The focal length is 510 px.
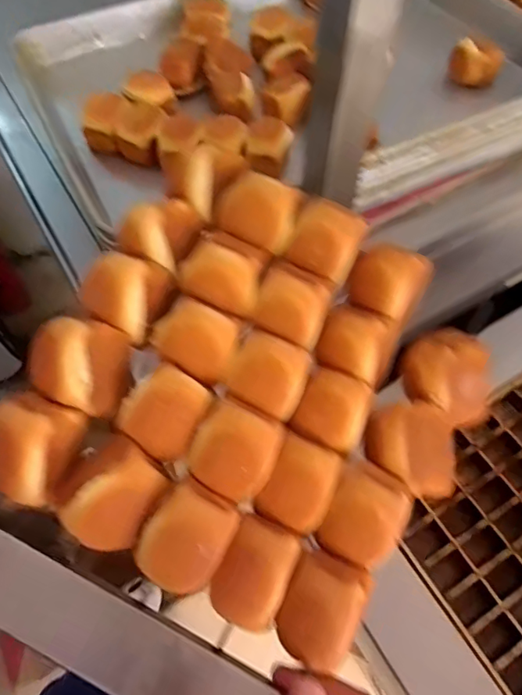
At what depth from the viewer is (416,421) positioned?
1.028 ft

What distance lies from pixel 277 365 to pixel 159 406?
0.073 m

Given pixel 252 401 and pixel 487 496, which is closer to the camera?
pixel 252 401

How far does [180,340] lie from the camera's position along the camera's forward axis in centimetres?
30.9

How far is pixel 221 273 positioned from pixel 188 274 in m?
0.022

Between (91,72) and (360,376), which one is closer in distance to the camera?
(360,376)

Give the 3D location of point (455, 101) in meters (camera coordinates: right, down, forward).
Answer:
(0.254, -0.322, 0.659)

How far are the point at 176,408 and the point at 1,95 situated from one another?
0.772 m

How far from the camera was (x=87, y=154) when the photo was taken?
58.6 centimetres

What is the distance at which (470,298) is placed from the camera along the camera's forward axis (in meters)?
0.912

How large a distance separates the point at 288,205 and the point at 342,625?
0.248m

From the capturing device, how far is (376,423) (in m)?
0.313

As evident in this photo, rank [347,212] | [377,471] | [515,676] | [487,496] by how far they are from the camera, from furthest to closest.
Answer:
[487,496] > [515,676] > [347,212] > [377,471]

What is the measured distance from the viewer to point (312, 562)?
0.923 ft

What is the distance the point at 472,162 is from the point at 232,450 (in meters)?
0.506

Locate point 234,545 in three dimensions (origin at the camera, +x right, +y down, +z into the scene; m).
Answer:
(-0.014, 0.108, 0.276)

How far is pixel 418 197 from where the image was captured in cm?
62.0

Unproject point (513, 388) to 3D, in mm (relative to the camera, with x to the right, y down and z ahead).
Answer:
(426, 69, 851)

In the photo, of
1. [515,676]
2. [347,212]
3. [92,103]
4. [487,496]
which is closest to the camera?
[347,212]

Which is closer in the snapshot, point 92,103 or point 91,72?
point 92,103

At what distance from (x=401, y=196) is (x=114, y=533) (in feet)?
1.645

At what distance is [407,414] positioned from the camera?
0.313m

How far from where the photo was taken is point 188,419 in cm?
29.1
